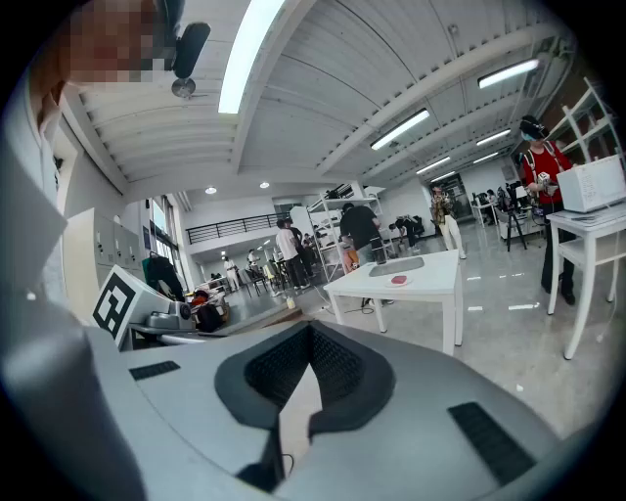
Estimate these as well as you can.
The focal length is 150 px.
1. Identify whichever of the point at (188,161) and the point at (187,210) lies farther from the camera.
The point at (187,210) is further away.
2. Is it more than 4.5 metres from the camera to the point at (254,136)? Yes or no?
no
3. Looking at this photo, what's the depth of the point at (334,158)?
The point at (334,158) sits about 2.89 metres away.
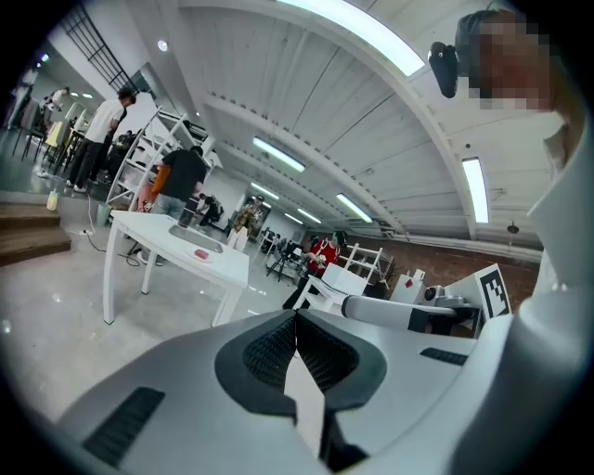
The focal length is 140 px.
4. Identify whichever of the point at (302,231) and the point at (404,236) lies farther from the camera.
The point at (302,231) is further away.
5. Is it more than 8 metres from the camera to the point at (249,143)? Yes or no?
no
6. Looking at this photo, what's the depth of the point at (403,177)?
The point at (403,177) sits about 2.01 metres away.
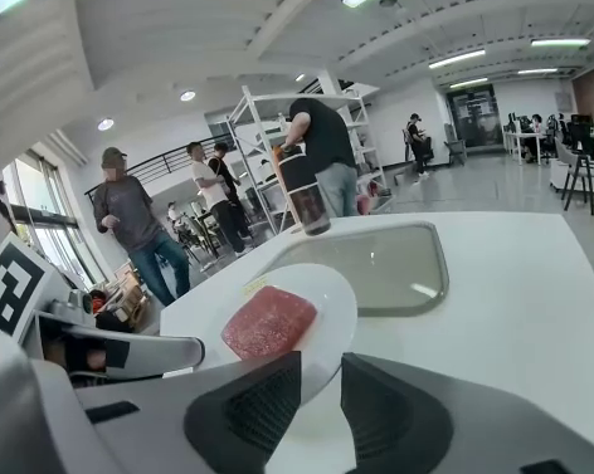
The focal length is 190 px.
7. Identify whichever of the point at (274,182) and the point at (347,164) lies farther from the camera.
The point at (274,182) is further away.
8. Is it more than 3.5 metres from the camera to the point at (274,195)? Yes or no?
no
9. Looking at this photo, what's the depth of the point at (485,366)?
The point at (485,366) sits about 0.09 metres away.
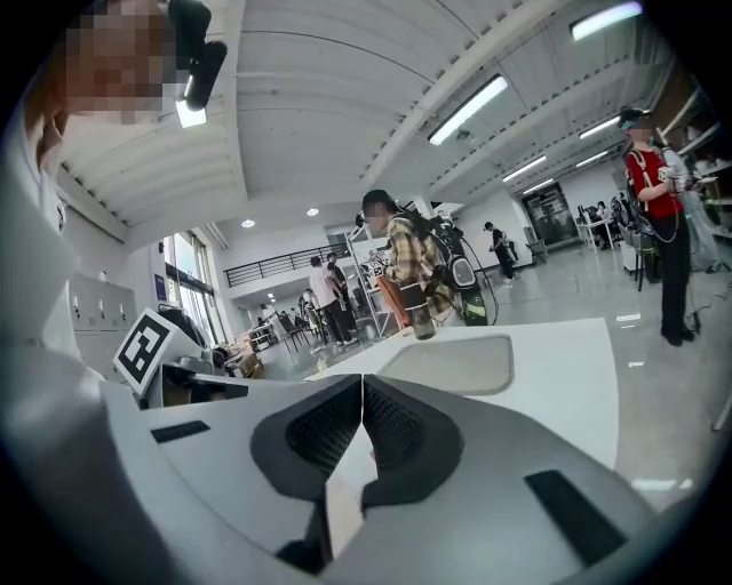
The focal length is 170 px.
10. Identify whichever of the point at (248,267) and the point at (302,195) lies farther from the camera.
The point at (248,267) is further away.
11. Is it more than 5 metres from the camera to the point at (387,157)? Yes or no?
no
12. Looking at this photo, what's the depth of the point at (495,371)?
The point at (495,371) sits about 0.30 metres away.
